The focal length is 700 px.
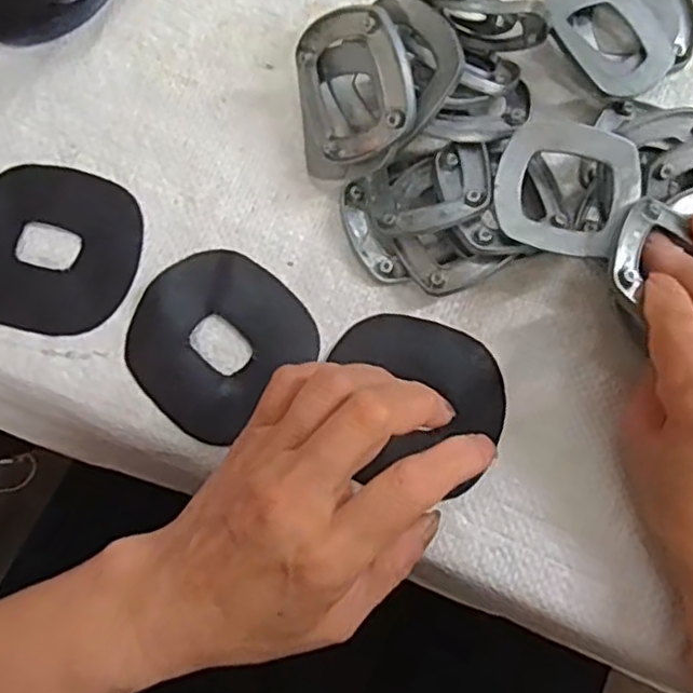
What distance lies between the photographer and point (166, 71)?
0.339 metres

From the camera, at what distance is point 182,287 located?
0.320 metres

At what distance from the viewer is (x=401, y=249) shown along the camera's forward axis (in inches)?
12.53

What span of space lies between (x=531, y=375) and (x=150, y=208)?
0.193m

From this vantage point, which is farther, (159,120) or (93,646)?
(159,120)

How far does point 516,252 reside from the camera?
29.9 centimetres

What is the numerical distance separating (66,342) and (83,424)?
0.042m

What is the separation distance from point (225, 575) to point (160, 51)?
24.6cm

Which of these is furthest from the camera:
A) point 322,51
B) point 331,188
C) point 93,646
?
point 331,188

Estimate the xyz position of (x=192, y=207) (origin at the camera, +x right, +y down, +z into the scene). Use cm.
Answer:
(-7.3, -6.6, 33.0)

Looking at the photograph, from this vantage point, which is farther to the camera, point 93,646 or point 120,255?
point 120,255

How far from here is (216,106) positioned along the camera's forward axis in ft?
1.108

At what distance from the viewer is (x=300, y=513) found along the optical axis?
0.240 meters

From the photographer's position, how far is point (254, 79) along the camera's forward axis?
13.40 inches

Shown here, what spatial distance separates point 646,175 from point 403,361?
13.5 centimetres

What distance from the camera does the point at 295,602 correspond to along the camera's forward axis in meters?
0.244

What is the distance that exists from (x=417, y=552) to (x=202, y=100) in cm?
22.9

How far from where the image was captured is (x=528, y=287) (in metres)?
0.325

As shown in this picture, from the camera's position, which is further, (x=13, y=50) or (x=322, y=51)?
(x=13, y=50)

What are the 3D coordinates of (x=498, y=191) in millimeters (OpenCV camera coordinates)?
(66, -67, 298)

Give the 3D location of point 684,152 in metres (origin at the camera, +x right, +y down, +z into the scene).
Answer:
(0.149, -0.086, 0.300)

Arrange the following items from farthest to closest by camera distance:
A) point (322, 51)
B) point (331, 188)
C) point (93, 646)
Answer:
point (331, 188)
point (322, 51)
point (93, 646)

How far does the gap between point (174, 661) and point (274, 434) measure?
87 mm
